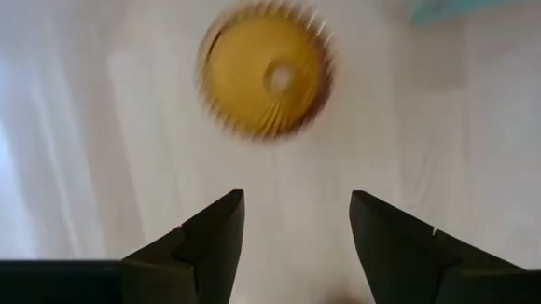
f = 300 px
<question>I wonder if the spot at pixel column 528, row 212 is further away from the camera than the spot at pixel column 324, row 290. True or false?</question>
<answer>false</answer>
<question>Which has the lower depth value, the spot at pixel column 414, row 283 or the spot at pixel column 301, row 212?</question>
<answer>the spot at pixel column 414, row 283</answer>
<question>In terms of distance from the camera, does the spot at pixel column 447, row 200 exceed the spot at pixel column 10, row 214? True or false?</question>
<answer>false</answer>
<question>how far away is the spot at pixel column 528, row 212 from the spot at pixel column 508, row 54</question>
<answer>about 110mm</answer>
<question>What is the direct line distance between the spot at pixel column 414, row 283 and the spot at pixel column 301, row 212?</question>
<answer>about 182mm</answer>
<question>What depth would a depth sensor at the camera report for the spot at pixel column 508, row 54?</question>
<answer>about 196mm</answer>
